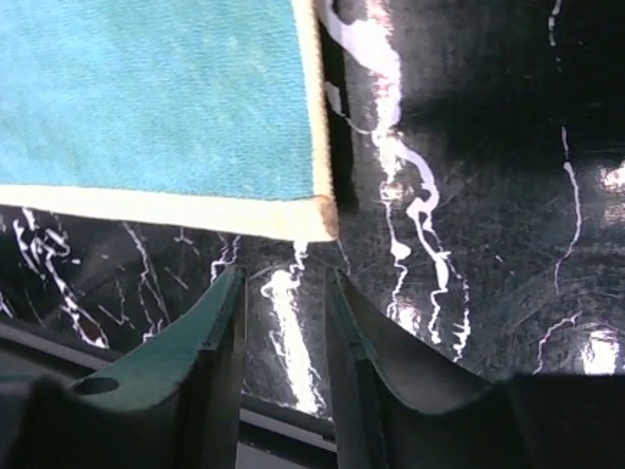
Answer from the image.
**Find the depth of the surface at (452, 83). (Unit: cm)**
15.8 centimeters.

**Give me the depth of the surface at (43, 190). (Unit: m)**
0.257 meters.

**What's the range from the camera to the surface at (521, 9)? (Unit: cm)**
14.0 centimeters.

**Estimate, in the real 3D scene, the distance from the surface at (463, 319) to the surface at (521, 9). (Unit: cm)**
10.4 centimeters.

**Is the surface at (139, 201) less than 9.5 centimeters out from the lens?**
No.

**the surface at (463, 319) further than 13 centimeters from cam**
Yes.

